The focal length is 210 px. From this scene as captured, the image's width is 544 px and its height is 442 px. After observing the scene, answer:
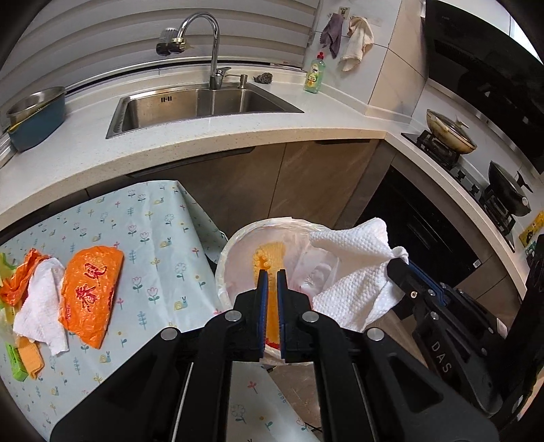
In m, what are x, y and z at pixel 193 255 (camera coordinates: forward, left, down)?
(0.279, 0.111, 0.049)

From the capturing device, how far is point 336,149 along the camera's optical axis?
26.09 inches

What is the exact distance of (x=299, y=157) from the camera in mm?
602

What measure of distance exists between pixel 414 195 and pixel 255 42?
3.314ft

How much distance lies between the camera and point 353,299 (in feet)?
0.56

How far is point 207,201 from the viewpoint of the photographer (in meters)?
0.54

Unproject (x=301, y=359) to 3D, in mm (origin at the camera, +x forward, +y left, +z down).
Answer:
(61, -10, 49)

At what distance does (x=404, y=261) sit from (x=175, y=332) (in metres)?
0.16

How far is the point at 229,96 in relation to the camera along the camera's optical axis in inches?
29.35

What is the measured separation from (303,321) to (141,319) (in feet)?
0.76

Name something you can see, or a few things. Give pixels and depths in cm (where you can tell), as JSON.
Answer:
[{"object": "orange foam net", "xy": [268, 255]}, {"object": "sink", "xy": [201, 105], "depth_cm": 73.7}, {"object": "flower-print table", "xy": [163, 245], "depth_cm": 27.8}, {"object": "orange plastic bag", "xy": [90, 292]}, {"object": "crumpled paper towel", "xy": [40, 306]}, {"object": "white-lined trash bin", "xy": [226, 258], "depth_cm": 29.5}]

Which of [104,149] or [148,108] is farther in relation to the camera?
[148,108]

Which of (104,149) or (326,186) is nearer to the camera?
(104,149)

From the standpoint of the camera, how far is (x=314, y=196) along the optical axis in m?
0.82

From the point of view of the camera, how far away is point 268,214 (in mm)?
734

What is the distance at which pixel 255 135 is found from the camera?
1.461 ft

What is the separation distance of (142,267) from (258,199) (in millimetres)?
445

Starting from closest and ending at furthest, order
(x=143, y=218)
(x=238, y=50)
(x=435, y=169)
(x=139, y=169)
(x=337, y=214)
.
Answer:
1. (x=143, y=218)
2. (x=139, y=169)
3. (x=435, y=169)
4. (x=238, y=50)
5. (x=337, y=214)
